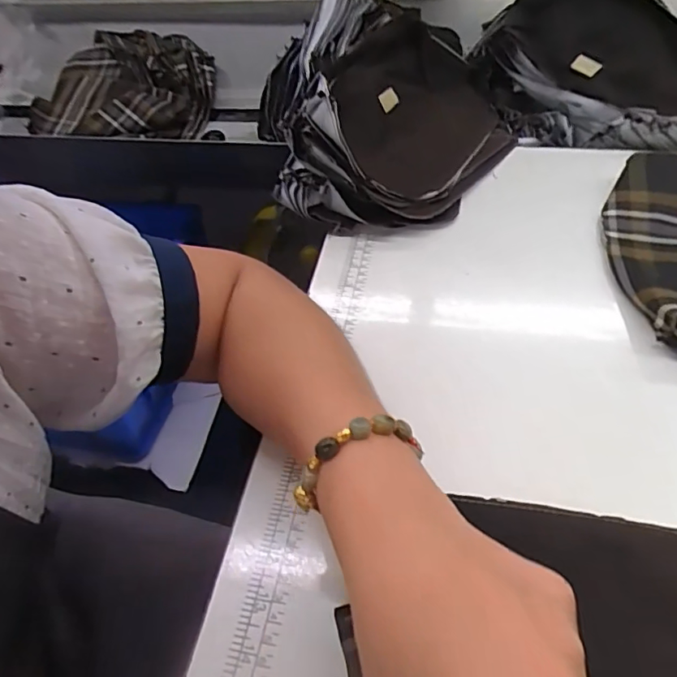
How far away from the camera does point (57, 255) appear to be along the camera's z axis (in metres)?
0.266

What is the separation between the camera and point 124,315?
0.275m

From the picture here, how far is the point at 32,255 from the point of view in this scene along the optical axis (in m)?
0.257

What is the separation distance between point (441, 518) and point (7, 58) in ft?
3.205

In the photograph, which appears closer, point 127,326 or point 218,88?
point 127,326

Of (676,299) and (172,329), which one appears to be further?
(676,299)

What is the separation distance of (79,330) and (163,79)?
2.036ft

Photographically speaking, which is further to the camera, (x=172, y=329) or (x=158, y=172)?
(x=158, y=172)

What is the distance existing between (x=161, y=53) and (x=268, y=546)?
73.0cm

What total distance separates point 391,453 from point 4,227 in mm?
213

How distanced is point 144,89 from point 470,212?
52.9 cm

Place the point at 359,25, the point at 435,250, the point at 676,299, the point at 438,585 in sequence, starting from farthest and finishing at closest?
the point at 359,25 → the point at 435,250 → the point at 676,299 → the point at 438,585

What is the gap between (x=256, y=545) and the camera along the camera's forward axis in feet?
0.992

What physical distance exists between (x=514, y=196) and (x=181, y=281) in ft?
1.130

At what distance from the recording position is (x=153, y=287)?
297mm

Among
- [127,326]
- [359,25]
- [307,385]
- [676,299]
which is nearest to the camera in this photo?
[127,326]

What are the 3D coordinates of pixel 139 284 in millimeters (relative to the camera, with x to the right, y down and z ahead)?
(-111, -30, 288)

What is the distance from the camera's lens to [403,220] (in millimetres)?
482

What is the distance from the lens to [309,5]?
2.604 feet

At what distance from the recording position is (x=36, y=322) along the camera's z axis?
260mm

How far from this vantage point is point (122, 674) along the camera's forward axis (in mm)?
353

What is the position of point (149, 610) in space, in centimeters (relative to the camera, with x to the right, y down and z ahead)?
(-12.9, 18.6, 35.7)

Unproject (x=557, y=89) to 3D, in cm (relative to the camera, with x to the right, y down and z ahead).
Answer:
(25.0, -28.4, 59.4)
